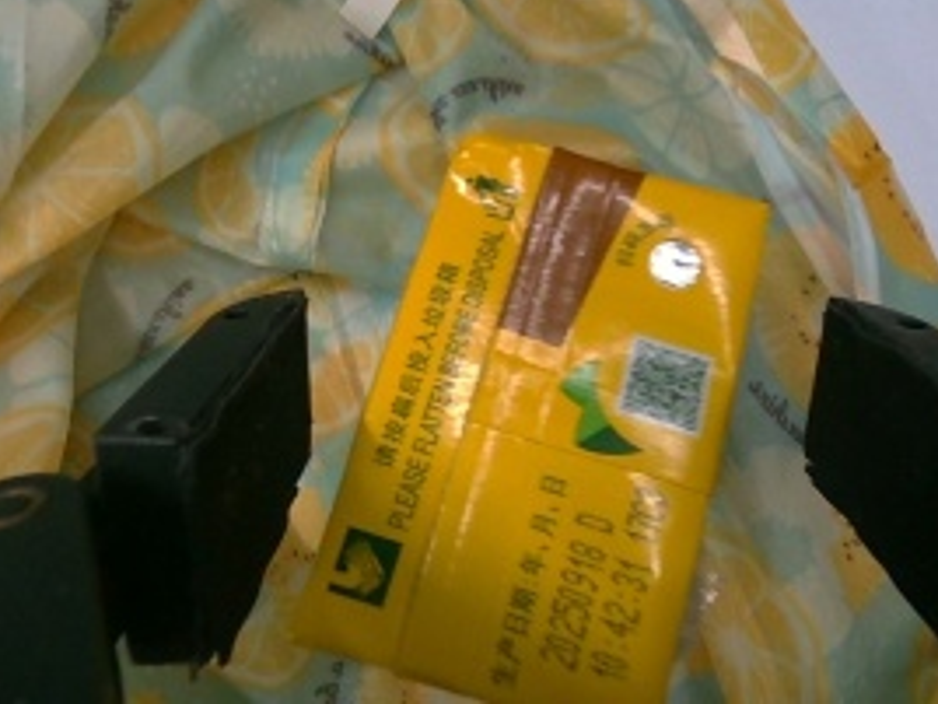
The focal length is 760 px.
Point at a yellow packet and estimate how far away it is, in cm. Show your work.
Pixel: (498, 583)
Opposite edges: (375, 386), (714, 474)
Size in pixels = sqrt((714 - 375)**2 + (474 - 386)**2) = 350 px
Physical size ~ 3.9 cm
Distance from the camera = focal length * physical size / size in pixels = 760 * 3.9 / 350 = 8.5 cm
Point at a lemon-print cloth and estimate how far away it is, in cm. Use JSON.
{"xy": [106, 145], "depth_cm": 15.3}
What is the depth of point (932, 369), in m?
0.08
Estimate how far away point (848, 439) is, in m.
0.09
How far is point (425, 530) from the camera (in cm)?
8.3
